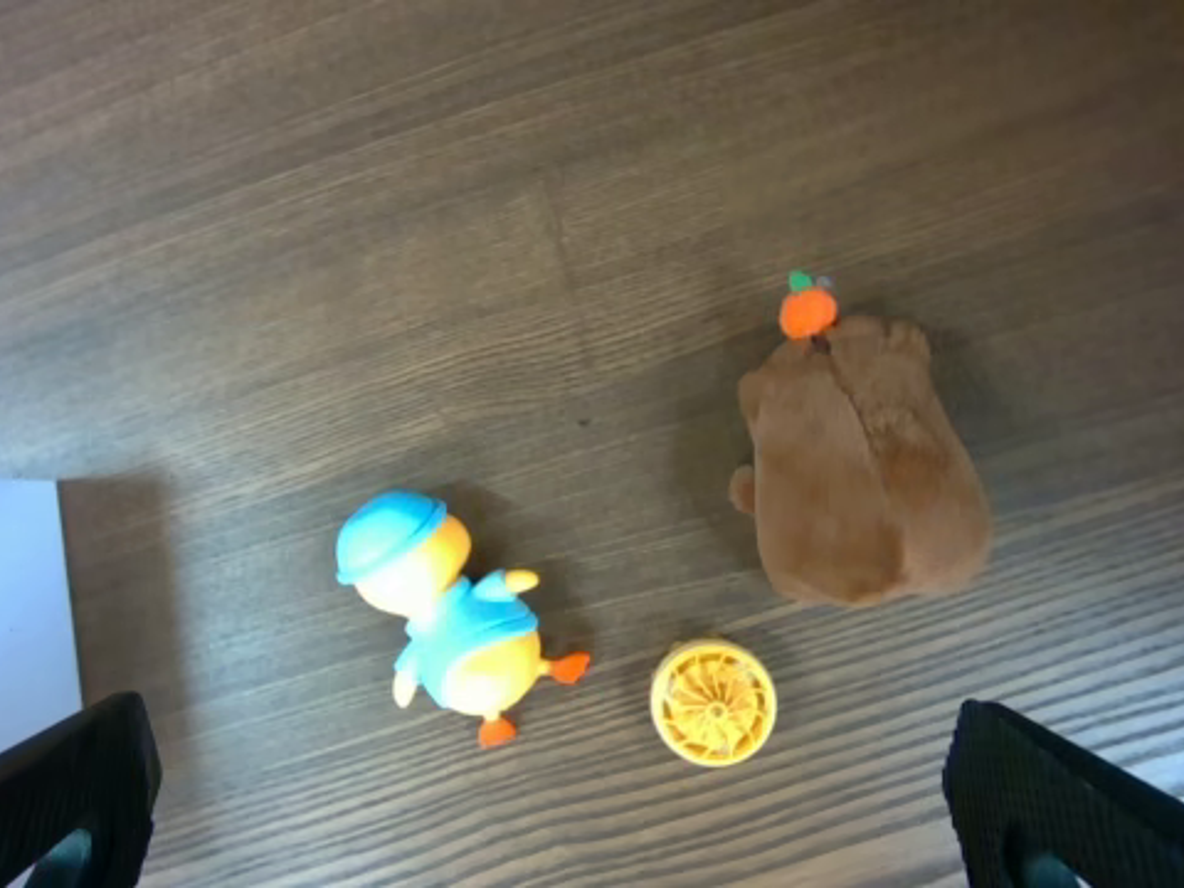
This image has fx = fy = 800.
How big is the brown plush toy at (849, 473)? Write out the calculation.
Physical span ~ 12.0 cm
Endpoints: (786, 305), (895, 596)
Span in the image = sqrt((895 - 786)**2 + (596 - 305)**2) = 311 px
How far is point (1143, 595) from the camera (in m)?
0.340
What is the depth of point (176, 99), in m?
0.400
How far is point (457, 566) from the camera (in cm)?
34.3
